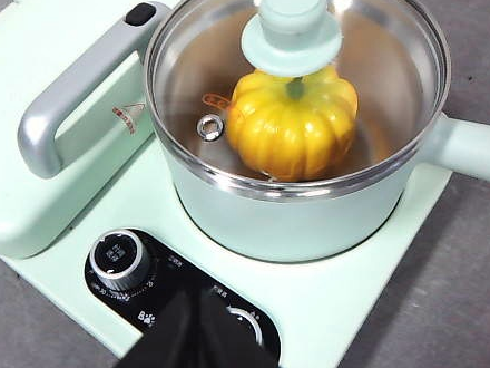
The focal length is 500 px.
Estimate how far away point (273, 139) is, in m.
0.296
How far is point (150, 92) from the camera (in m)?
0.269
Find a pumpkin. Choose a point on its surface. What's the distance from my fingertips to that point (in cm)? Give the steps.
Where the fingertips would meet: at (196, 309), depth: about 12.3 cm
Pumpkin: at (288, 126), depth: about 29.4 cm
Ahead = object depth - fingertip depth = 29.4 - 12.3 = 17.1 cm
Right of the fingertips: about 5.6 cm
Down from the fingertips: about -6.6 cm
Total distance = sqrt(ahead^2 + right^2 + down^2) = sqrt(17.1^2 + 5.6^2 + (-6.6)^2) = 19.2 cm
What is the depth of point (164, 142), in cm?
25.7
